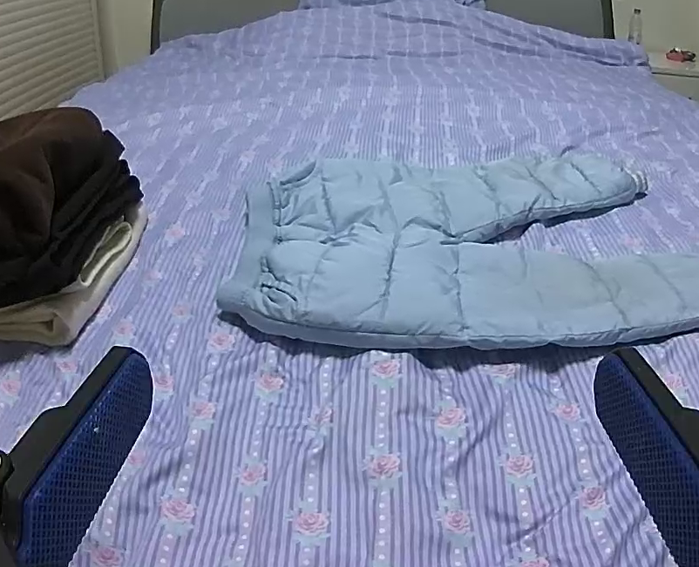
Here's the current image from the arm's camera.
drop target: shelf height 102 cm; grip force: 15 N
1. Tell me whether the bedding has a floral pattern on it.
Yes, it does.
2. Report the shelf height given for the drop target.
The shelf height for the drop target is 102 cm.
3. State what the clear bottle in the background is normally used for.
Holding drinks
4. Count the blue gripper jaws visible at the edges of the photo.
There are two blue gripper jaws.
5. Please tell me whether the purple striped bed seen at (380,479) or the spot at (50,21) is farther from the camera.
spot at (50,21)
